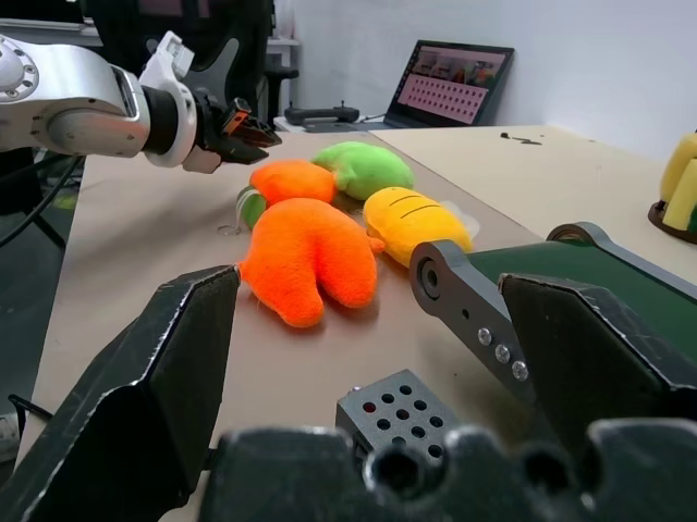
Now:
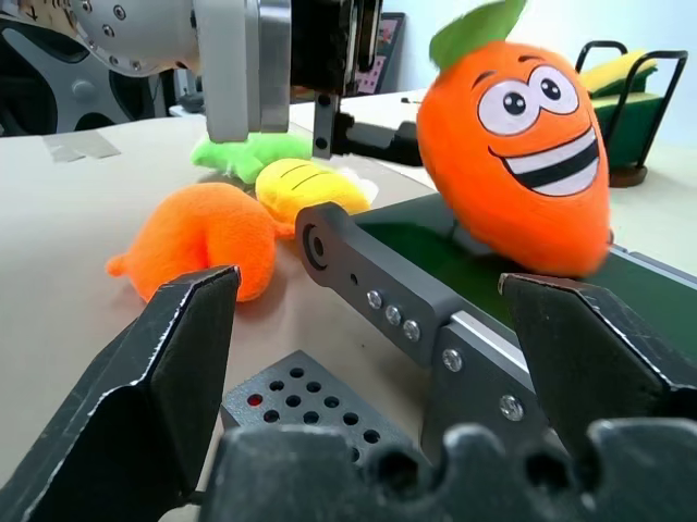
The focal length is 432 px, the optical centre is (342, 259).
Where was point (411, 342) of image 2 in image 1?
[517, 381]
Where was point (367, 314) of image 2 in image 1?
[473, 348]
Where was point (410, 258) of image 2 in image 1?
hidden
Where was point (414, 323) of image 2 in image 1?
[523, 364]
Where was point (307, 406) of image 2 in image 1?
[415, 421]
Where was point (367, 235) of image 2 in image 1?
[482, 275]
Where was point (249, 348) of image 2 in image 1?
[354, 359]
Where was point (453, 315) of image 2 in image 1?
hidden
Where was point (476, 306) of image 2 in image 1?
hidden
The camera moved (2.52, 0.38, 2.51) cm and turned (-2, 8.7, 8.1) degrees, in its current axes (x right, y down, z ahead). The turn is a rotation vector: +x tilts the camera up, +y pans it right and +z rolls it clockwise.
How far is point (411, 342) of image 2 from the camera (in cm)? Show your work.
In image 1: (517, 381)
Lens distortion: small
Without the rotation = (517, 381) rotated by (2, -8.7, -8.1) degrees = (457, 339)
Shift in x = 457 − 411 = 46 px
Pixels from centre = 457 − 342 = 115 px
Depth = (focal length × move right − pixels from centre × move ahead) ÷ shift = (432 × 2.52 − 115 × 2.51) ÷ 46 = (1088.64 − 288.65) ÷ 46 = 799.99 ÷ 46 = 17.4 cm
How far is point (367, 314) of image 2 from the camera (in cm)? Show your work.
In image 1: (473, 348)
Lens distortion: small
Without the rotation = (473, 348) rotated by (2, -8.7, -8.1) degrees = (413, 316)
Shift in x = 413 − 367 = 46 px
Pixels from centre = 413 − 342 = 71 px
Depth = (focal length × move right − pixels from centre × move ahead) ÷ shift = (432 × 2.52 − 71 × 2.51) ÷ 46 = (1088.64 − 178.21) ÷ 46 = 910.43 ÷ 46 = 19.8 cm
